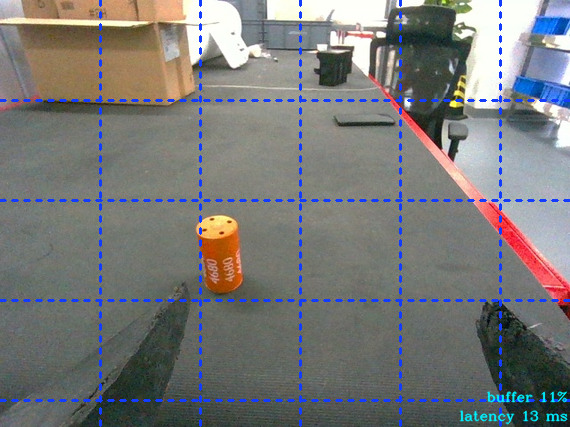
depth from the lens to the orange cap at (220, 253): 384 millimetres
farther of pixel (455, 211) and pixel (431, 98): pixel (431, 98)
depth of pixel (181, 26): 1226 millimetres
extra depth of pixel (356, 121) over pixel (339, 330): 654 millimetres
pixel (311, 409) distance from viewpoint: 307 millimetres
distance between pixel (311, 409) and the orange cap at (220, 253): 176 millimetres
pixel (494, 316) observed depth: 94 millimetres
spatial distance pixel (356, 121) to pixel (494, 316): 994 millimetres
